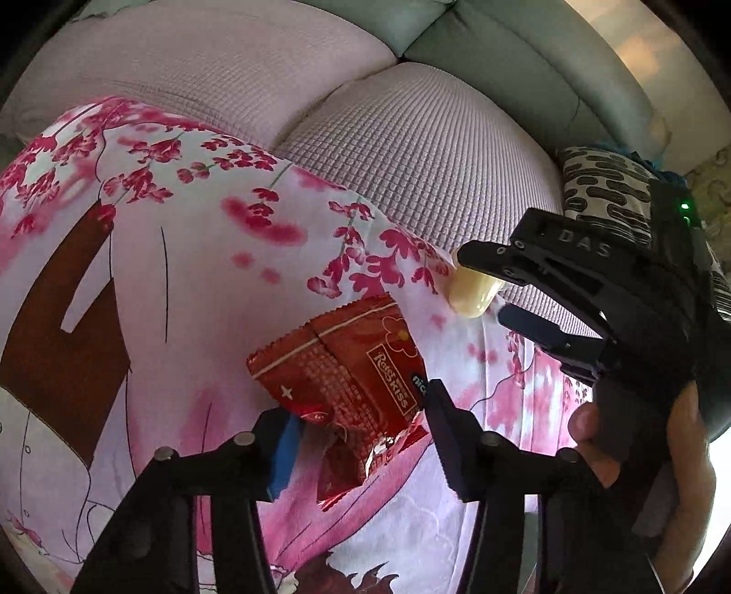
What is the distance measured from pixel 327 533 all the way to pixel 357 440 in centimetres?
6.8

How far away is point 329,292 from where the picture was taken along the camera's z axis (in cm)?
14.5

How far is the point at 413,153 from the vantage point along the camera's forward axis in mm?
230

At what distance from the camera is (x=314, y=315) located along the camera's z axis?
0.136 meters

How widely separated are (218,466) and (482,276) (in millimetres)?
173

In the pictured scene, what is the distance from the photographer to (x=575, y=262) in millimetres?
81

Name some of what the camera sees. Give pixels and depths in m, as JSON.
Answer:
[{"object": "pink blossom-print cloth", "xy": [192, 256], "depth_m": 0.115}]

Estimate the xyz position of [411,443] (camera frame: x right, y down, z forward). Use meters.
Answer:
(0.025, 0.068, 0.137)

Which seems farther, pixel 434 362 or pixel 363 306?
pixel 434 362

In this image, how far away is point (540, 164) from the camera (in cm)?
37.6

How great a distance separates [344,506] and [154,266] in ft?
0.483

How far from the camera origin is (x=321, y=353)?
9.7 centimetres

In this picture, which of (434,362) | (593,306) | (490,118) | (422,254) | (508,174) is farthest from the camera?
(490,118)

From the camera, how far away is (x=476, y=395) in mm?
170

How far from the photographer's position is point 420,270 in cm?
17.8

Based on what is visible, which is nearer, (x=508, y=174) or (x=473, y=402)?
(x=473, y=402)

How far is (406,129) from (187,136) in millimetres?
209

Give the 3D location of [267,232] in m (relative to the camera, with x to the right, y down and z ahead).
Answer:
(-0.052, -0.044, 0.139)
